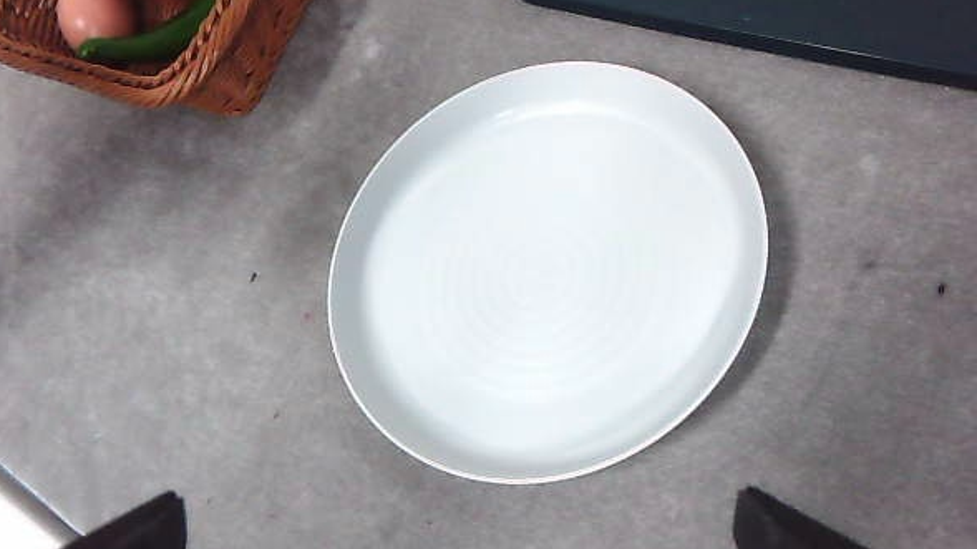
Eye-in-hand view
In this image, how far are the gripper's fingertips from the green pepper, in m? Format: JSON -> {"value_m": 0.379}
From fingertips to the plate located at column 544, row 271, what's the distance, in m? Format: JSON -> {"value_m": 0.209}
